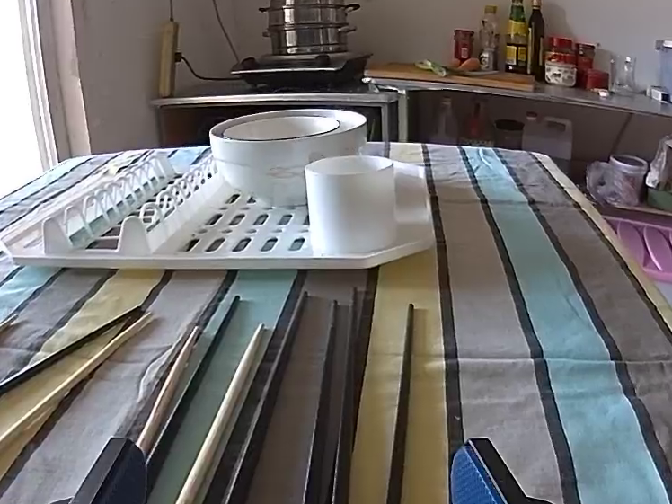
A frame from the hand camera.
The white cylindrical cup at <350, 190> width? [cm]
~6.4 cm.
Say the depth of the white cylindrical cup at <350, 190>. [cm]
~38.7 cm.
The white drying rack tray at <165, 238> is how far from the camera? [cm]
~46.6 cm.
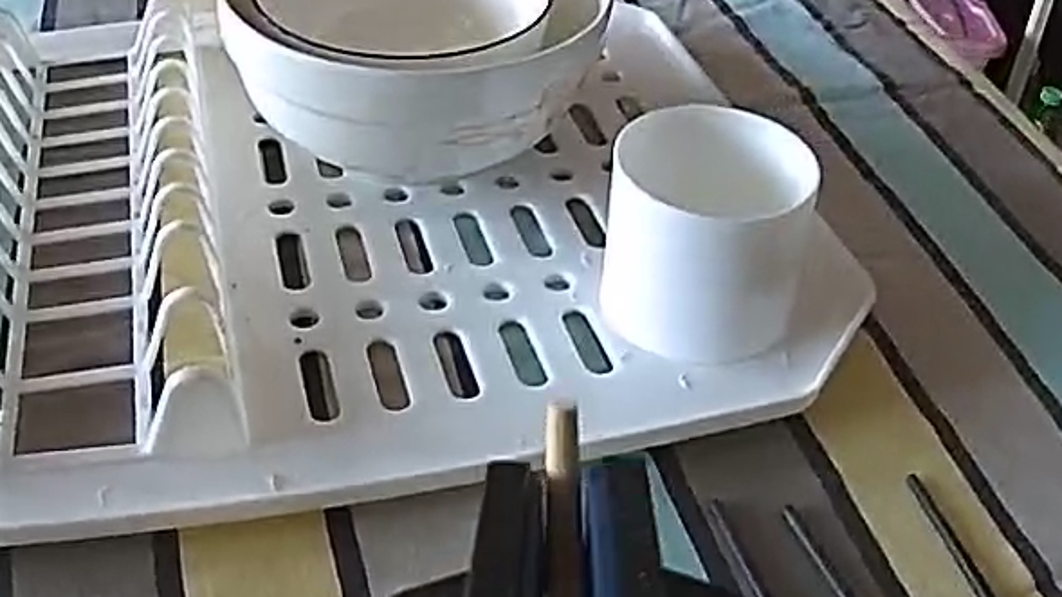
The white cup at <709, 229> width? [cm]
~6.3 cm.
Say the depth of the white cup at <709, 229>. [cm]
~33.4 cm.
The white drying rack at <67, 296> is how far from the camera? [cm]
~36.5 cm.
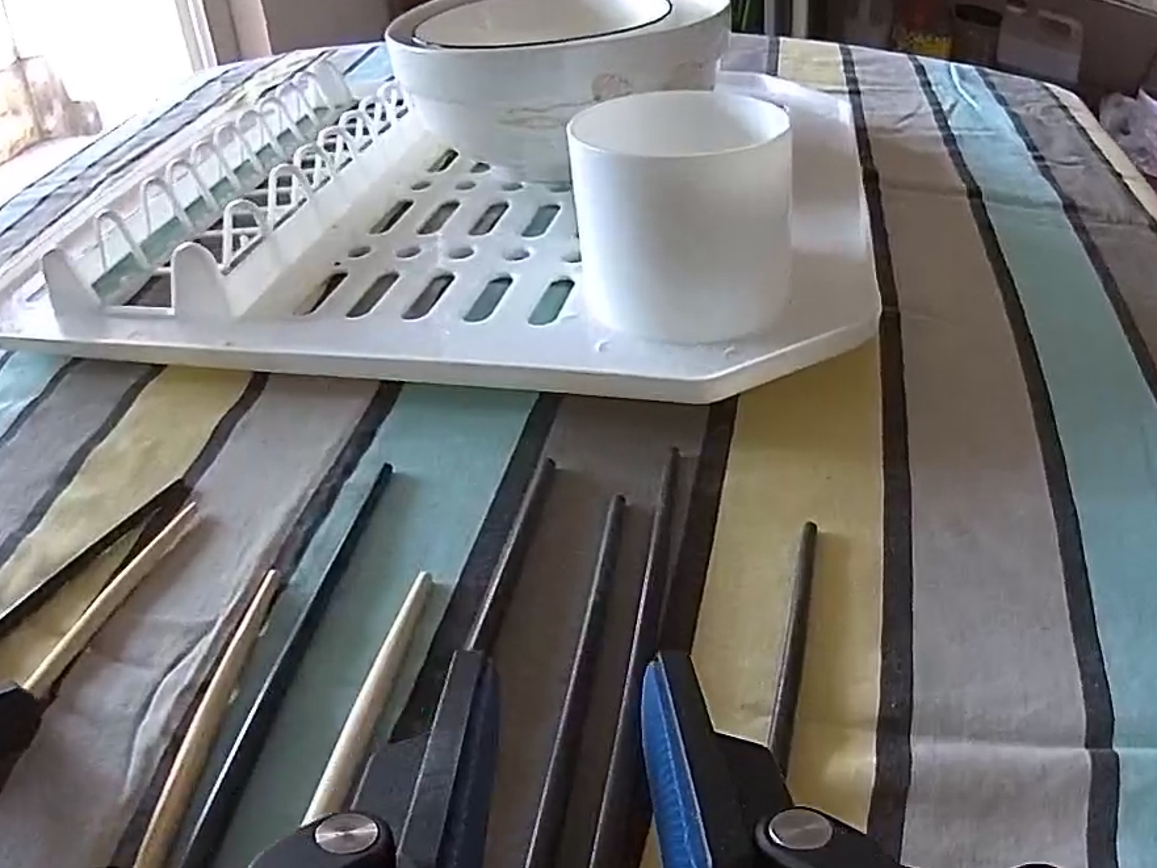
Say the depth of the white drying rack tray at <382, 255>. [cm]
~31.0 cm.
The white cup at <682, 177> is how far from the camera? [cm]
~20.4 cm.
